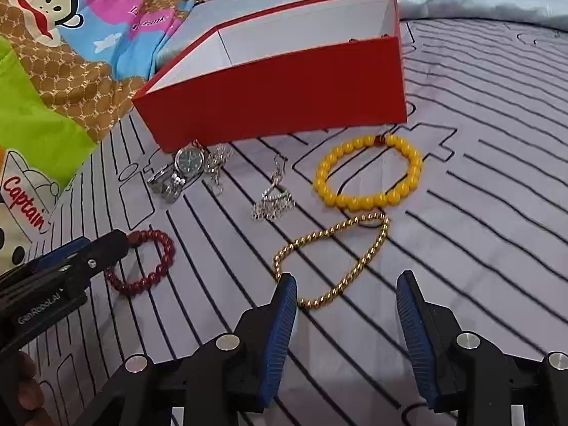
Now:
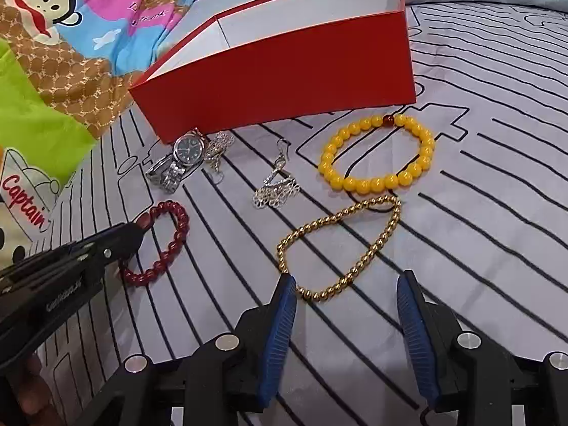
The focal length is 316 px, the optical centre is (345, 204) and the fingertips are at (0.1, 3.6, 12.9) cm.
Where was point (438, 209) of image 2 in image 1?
[423, 227]
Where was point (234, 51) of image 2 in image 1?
[234, 69]
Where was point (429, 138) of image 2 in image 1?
[417, 159]
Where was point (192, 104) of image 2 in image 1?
[193, 117]
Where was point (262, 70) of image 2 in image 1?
[261, 88]
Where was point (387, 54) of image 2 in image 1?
[380, 76]
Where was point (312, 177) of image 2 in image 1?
[307, 193]
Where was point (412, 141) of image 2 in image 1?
[401, 161]
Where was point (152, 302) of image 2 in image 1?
[153, 305]
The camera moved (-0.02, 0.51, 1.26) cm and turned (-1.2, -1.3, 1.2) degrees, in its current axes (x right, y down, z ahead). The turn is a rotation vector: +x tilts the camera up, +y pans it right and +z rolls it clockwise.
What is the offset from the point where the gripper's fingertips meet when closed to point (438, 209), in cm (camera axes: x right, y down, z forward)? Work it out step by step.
Match in image 1: (423, 227)
Lens distortion: small
Corrected for the turn = (423, 227) rotated by (1.2, 1.3, -1.2) degrees = (431, 219)
Shift in y = 219 − 209 = 10 px
Pixels from centre = 219 − 204 = 15 px
Depth = (focal length × move down − pixels from centre × move ahead) ÷ shift = (316 × 0.51 − 15 × 1.26) ÷ 10 = (161.16 − 18.9) ÷ 10 = 142.26 ÷ 10 = 14.2 cm
Right of the camera = (x − centre x) × depth ÷ focal length = (438 − 345) × 14.2 ÷ 316 = 4.2 cm
Down from the camera = (y − centre y) × depth ÷ focal length = (209 − 204) × 14.2 ÷ 316 = 0.2 cm
From the fingertips = (right, down, depth) − fingertips = (4.2, 0.2, 14.2) − (0.1, 3.6, 12.9) = (4.1, -3.4, 1.3) cm
Would closing now pinch that exact spot? no
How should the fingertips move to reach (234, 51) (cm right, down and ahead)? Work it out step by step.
Match in image 1: (234, 69)
Lens distortion: too large to triangulate
Depth ≈ 17.8 cm
Right of the camera ≈ -7.3 cm
Down from the camera ≈ -10.0 cm
From the fingertips = (right, down, depth) − fingertips = (-7.3, -10.0, 17.8) − (0.1, 3.6, 12.9) = (-7.4, -13.6, 4.9) cm
Would closing now pinch that exact spot? no
